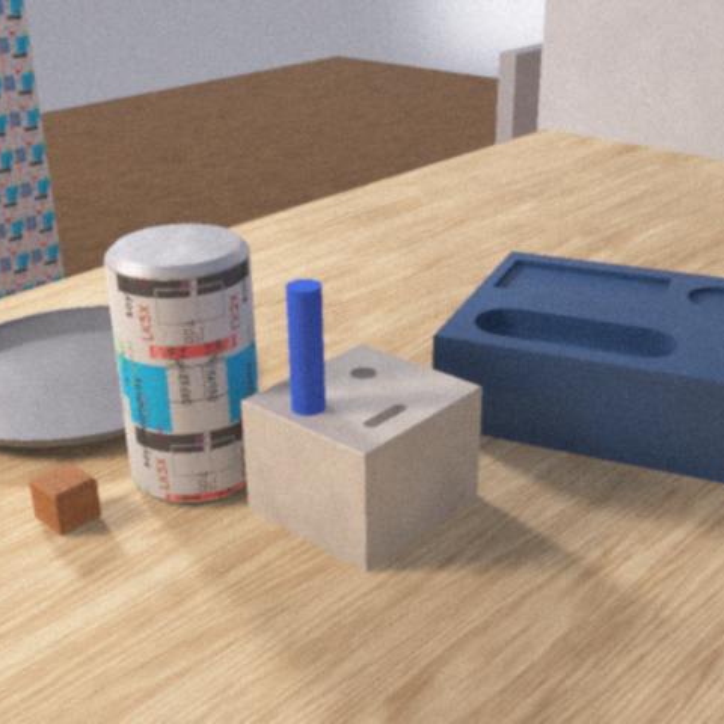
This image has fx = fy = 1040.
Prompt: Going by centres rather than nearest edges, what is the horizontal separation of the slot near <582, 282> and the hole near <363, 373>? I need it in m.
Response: 0.178

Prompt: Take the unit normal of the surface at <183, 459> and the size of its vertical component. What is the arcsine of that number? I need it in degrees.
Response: 0

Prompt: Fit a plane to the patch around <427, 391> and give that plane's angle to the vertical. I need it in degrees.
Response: 90

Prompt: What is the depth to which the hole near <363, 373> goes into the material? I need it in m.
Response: 0.003

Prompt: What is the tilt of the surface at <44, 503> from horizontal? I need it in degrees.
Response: 89

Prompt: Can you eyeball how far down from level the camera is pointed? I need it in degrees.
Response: 26

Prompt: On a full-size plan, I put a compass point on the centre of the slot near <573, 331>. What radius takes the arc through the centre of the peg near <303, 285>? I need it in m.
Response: 0.161

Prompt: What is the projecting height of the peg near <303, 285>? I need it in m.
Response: 0.058

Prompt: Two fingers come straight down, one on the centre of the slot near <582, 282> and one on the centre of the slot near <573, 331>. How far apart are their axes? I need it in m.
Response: 0.072

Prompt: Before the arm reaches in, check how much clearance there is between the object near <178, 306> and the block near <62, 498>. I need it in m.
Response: 0.023

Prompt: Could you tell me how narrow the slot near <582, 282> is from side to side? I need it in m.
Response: 0.050

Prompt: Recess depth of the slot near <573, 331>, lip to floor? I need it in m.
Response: 0.012

